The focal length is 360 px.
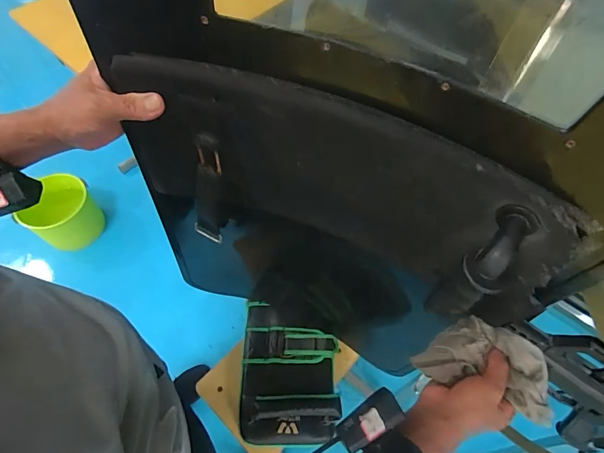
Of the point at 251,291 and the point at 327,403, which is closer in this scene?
the point at 327,403

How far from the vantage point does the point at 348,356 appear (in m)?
0.87

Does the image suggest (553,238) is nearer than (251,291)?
Yes

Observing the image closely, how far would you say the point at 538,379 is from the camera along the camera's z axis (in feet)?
1.27

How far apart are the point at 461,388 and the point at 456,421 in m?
0.04

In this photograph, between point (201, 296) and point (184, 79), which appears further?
point (201, 296)

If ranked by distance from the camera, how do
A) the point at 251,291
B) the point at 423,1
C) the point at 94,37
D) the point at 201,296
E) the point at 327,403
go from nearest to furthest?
the point at 423,1, the point at 94,37, the point at 327,403, the point at 251,291, the point at 201,296

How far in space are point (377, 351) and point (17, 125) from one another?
27.38 inches

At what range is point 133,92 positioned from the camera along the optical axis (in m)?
0.34

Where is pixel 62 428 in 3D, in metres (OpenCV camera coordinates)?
(-0.166, 0.140, 0.250)

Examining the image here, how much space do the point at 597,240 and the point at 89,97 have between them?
0.47m

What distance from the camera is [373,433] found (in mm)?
361

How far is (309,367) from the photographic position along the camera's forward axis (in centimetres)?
79.6

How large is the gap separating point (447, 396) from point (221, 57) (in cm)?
41.7

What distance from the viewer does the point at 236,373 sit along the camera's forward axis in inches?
32.83

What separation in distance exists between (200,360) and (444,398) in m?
1.03

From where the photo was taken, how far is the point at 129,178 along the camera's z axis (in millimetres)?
1632

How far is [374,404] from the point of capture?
37.1 centimetres

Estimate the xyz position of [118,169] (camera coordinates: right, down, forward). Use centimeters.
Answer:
(-82.8, -26.0, 162.7)

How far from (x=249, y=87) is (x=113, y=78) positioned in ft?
0.41

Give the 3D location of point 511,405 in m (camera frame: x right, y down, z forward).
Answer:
(0.241, 0.207, 0.415)

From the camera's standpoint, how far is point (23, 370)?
10.41 inches

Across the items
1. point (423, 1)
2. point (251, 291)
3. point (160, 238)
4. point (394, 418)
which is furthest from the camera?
point (160, 238)
